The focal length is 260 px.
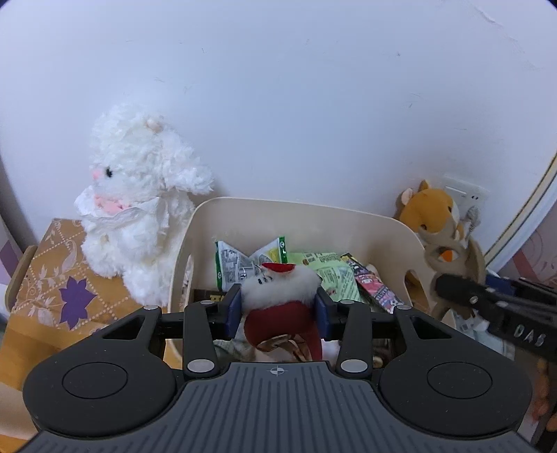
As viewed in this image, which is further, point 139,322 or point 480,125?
point 480,125

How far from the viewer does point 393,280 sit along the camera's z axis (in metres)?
0.356

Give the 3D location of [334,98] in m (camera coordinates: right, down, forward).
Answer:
(0.069, -0.161, 0.285)

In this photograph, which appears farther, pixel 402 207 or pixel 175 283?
pixel 402 207

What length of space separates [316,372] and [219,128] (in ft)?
0.988

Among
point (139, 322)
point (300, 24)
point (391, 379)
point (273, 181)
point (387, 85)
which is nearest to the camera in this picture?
point (391, 379)

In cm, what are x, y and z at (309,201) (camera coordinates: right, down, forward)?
(4.8, -4.4, 39.9)

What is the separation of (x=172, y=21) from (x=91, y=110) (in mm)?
156

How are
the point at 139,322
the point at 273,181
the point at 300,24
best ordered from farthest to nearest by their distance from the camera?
the point at 273,181, the point at 300,24, the point at 139,322

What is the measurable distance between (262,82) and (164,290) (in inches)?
10.68

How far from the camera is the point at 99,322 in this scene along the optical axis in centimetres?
27.1

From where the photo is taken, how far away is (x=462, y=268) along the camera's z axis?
0.169 m

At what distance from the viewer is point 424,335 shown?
0.078 meters

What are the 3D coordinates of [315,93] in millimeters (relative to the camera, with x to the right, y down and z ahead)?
(45, -163, 280)

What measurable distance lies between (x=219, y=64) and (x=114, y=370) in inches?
11.47

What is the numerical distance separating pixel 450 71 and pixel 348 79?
0.523 ft

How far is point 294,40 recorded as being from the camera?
230 mm

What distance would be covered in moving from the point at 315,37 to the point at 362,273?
300 millimetres

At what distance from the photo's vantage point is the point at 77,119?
0.820 ft

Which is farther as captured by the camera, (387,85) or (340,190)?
(340,190)

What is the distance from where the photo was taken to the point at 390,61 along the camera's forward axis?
0.249 meters

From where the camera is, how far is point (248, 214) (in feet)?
1.050

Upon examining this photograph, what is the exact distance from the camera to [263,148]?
0.327 m
